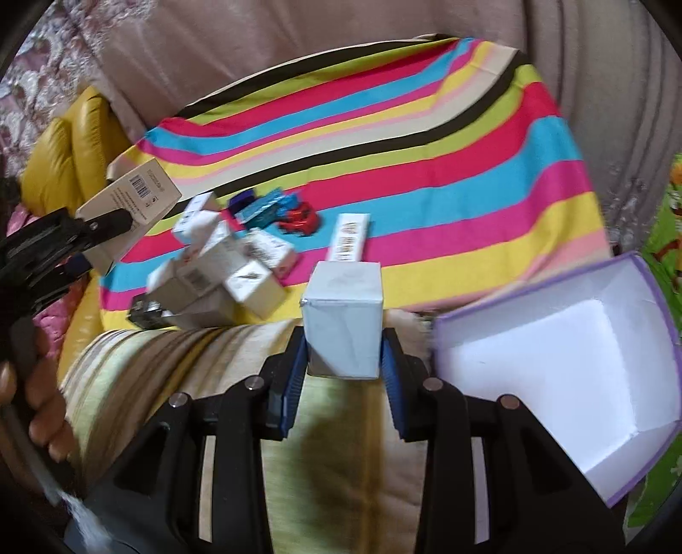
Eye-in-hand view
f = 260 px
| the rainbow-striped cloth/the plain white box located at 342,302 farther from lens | rainbow-striped cloth |
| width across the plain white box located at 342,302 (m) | 0.03 |
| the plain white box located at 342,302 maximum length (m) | 0.06 |
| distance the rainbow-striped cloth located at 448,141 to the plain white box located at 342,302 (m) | 0.36 |
